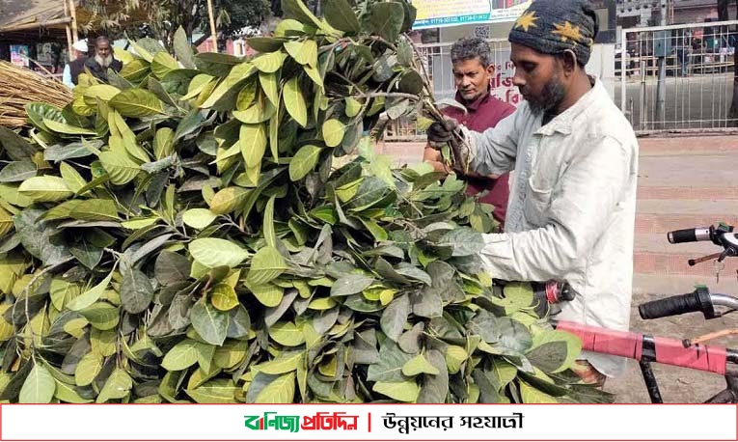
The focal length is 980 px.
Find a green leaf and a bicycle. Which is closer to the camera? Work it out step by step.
Green leaf: pixel (217, 252), depth ≈ 184.8 cm
Bicycle: pixel (669, 309), depth ≈ 219.3 cm
Comparison: 184.8 < 219.3
Closer: green leaf
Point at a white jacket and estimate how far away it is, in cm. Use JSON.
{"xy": [567, 207], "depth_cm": 200.8}
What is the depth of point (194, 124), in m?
1.945
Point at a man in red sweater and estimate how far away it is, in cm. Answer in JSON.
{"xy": [477, 115], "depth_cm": 331.8}
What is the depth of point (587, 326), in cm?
209.7
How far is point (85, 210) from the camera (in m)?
1.936
